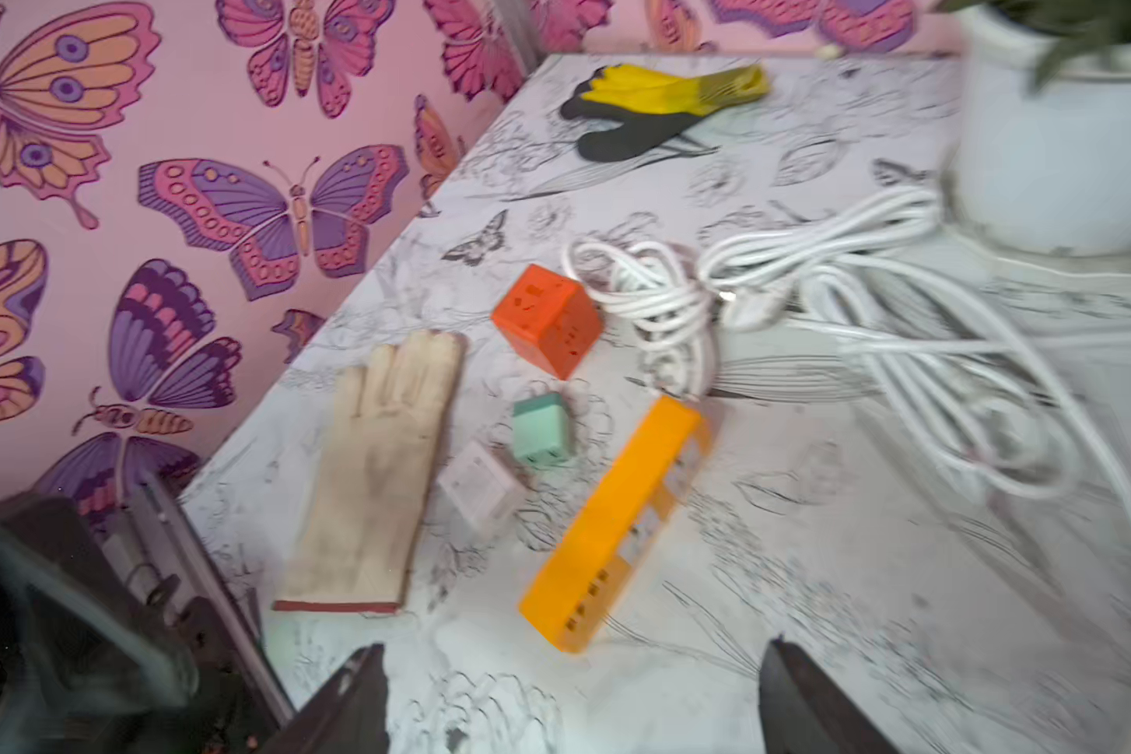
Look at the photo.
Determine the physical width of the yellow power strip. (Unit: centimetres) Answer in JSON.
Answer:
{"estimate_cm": 5.1}
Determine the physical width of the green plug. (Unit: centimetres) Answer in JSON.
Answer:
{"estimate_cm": 4.9}
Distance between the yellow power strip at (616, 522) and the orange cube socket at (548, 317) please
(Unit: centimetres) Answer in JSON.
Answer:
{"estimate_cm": 16.2}
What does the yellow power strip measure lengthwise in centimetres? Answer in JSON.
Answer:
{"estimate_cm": 15.8}
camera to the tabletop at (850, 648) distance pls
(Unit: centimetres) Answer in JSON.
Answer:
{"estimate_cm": 28.3}
